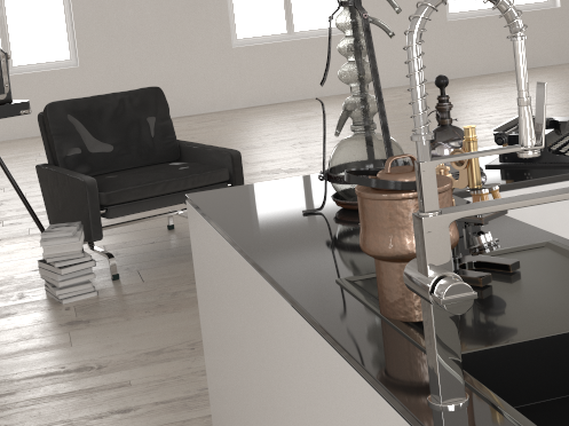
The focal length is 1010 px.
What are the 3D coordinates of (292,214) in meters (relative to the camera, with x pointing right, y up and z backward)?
(0.02, 0.00, -2.71)

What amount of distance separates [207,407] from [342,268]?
1817 millimetres

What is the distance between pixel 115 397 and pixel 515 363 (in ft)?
8.48

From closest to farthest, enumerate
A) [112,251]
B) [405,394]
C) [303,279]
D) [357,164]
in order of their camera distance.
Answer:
[405,394]
[303,279]
[357,164]
[112,251]

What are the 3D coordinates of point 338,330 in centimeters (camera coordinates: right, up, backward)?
(9, -20, -179)

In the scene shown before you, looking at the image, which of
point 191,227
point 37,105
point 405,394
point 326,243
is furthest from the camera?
point 37,105

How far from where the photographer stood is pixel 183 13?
518 inches

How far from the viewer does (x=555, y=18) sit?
14577mm

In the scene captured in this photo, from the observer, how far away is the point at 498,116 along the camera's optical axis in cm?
1024

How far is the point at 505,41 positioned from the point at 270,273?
1292 centimetres

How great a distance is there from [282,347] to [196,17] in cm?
1148

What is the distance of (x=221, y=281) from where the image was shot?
2.75 m

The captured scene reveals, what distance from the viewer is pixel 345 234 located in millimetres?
2444

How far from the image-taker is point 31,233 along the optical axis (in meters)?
7.14

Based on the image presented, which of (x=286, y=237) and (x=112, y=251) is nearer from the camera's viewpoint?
(x=286, y=237)

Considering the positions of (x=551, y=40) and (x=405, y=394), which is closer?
(x=405, y=394)

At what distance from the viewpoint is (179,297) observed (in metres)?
5.23

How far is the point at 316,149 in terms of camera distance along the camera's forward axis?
9.41 meters

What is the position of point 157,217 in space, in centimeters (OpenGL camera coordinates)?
(-77, -2, -618)

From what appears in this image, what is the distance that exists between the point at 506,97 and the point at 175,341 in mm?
7862

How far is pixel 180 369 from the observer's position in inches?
167

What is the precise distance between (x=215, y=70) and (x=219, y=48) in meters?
0.30
